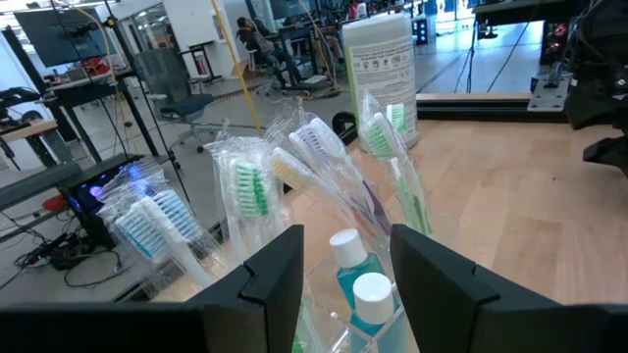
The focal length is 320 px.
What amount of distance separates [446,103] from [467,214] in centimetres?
36.7

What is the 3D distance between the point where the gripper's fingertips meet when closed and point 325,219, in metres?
0.31

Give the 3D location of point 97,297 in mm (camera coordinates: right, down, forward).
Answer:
(-1162, 626, 1669)

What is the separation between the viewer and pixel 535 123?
53.7cm

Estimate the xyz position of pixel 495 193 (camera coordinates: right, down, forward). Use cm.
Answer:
(22.0, 1.7, 39.0)

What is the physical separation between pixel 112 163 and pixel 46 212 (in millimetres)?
660

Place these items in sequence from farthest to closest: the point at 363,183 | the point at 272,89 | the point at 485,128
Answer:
the point at 272,89, the point at 485,128, the point at 363,183

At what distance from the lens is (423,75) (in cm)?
375.2

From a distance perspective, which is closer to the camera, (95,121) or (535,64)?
(95,121)

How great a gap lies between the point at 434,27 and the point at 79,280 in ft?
17.89

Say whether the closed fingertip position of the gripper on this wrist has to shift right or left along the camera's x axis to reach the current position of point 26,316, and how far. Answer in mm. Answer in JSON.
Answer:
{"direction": "left", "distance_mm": 43}

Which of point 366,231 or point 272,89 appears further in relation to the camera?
point 272,89

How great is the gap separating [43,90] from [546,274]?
3.17m

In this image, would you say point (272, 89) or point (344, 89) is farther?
point (272, 89)

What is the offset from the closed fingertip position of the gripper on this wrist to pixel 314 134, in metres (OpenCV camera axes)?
(-0.011, -0.049, 0.102)

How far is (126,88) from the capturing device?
2.85 m

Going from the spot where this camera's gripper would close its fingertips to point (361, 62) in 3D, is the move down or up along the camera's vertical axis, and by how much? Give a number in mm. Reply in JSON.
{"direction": "up", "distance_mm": 198}

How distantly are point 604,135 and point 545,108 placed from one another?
0.323 ft

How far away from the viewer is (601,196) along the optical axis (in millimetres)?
347

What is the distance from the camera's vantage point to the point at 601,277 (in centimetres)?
26.1

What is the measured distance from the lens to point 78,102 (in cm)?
254.4

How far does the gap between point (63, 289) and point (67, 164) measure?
80.9 cm

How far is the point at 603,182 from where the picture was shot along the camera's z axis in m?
0.37

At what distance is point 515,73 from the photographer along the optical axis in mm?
3270

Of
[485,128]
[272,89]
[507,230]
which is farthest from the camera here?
[272,89]

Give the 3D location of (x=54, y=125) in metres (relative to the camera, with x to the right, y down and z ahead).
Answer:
(-1.632, -0.341, 1.957)

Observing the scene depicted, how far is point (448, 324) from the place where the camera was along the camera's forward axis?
6.9cm
